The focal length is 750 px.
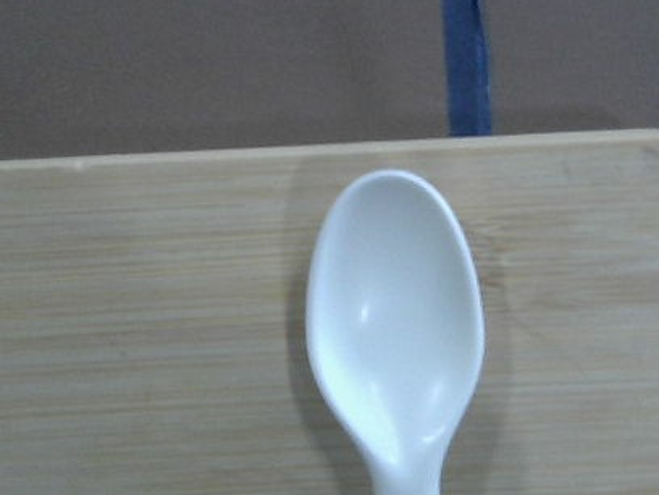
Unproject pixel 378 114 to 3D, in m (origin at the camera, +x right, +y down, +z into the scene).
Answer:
(0.011, -0.029, 0.162)

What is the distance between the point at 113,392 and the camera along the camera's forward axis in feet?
0.500

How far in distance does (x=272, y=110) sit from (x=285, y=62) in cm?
1.1

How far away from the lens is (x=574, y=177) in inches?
5.76

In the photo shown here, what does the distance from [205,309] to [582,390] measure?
0.076 metres

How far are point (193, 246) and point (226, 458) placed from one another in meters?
0.043

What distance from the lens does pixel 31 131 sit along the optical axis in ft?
0.541

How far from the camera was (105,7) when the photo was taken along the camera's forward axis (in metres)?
0.162

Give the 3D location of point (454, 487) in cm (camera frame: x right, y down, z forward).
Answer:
(2.5, 4.8, 15.1)

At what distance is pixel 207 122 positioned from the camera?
164 millimetres

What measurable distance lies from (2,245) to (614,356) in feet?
0.404

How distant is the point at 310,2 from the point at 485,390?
8.9 centimetres

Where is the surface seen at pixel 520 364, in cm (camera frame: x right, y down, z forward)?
(3.8, 2.3, 14.9)

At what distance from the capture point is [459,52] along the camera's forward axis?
0.161 m

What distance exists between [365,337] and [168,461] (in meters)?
0.047

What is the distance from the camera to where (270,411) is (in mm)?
152

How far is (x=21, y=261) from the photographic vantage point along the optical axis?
0.495 feet

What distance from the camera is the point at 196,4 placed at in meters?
0.162
